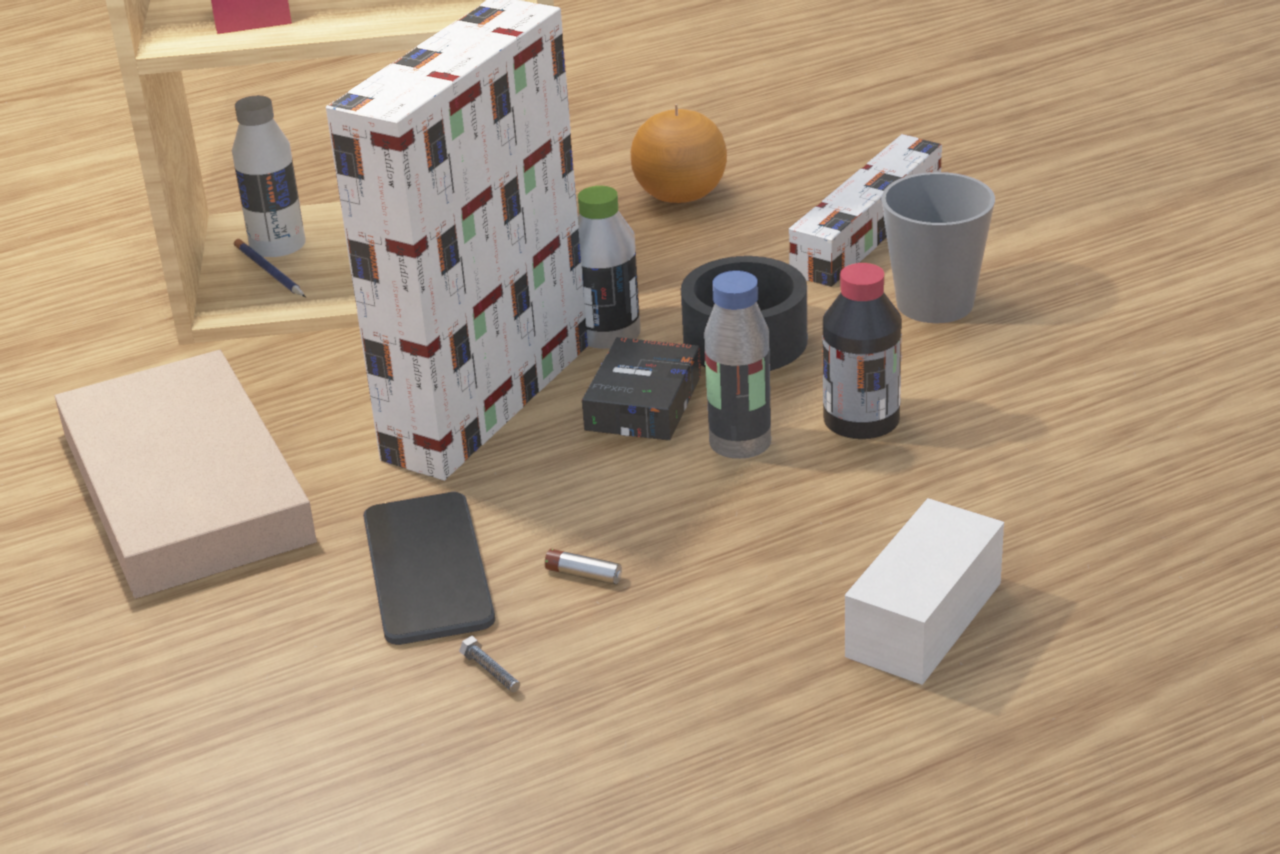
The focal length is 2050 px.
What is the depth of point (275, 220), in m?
1.686
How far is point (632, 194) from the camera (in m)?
1.788
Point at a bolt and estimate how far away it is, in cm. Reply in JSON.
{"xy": [488, 663], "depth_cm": 126.4}
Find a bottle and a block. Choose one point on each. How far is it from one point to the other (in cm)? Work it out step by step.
Bottle: at (862, 357), depth ~ 142.0 cm
Block: at (923, 590), depth ~ 123.8 cm
Offset across the image ~ 14.8 cm
Depth offset = 142.0 - 123.8 = 18.2 cm
Total distance = sqrt(offset across the image**2 + depth offset**2) = sqrt(14.8**2 + 18.2**2) = 23.5 cm
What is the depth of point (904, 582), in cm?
124.5
